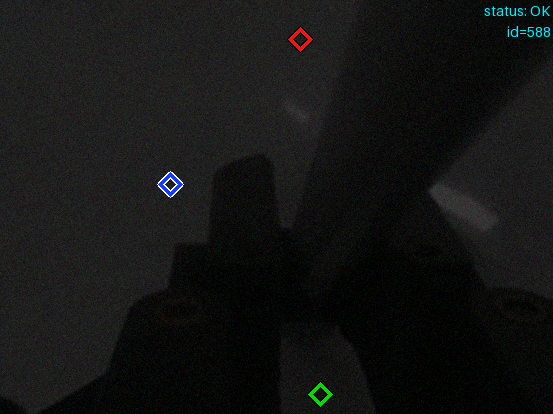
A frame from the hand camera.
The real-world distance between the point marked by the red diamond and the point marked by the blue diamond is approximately 0.044 m.
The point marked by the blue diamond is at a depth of 0.146 m.
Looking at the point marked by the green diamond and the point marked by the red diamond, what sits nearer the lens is the point marked by the green diamond.
